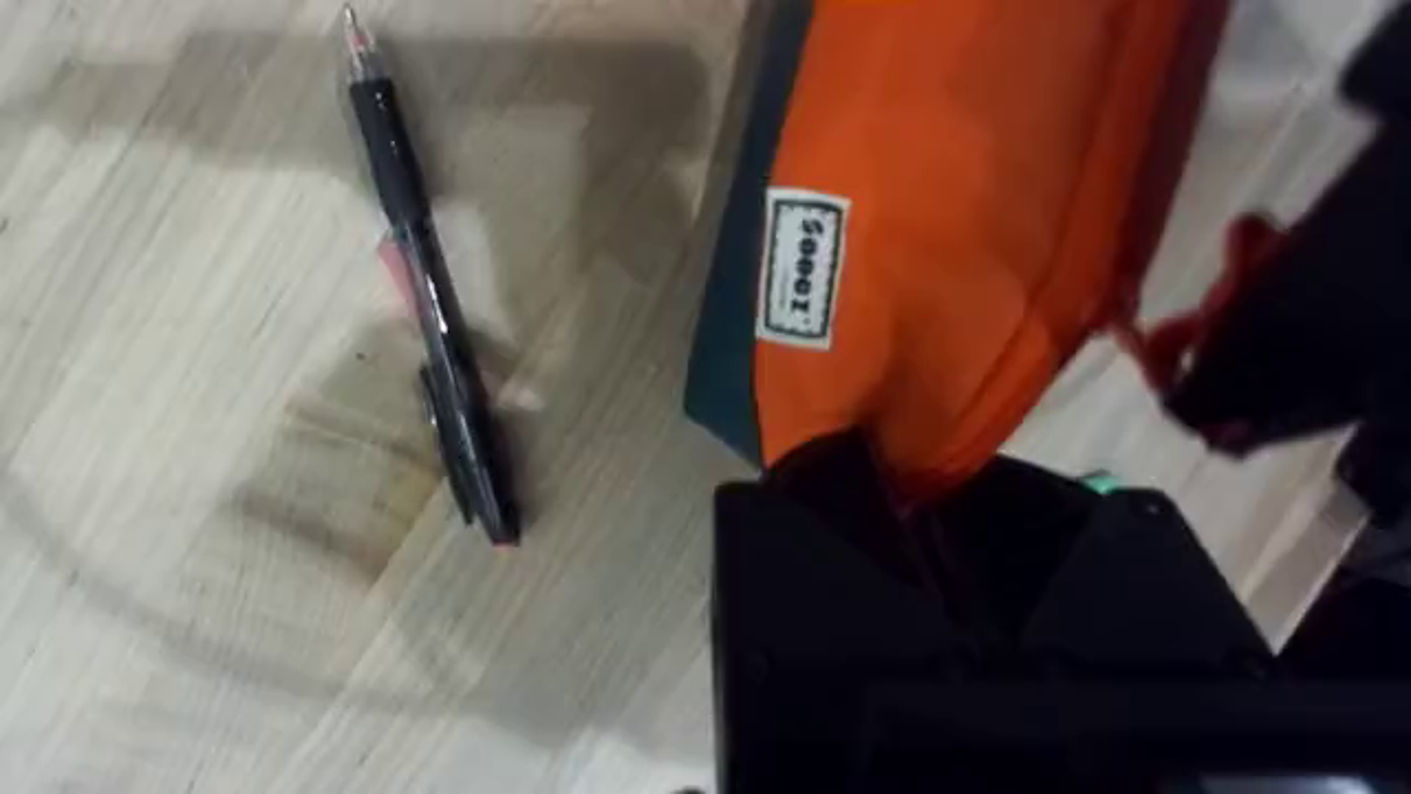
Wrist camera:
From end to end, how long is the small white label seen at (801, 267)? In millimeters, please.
36 mm.
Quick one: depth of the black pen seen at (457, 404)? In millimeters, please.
220 mm.
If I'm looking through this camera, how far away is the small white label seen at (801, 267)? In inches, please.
7.7 in.
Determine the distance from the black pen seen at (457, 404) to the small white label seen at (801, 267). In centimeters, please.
10.0 cm.
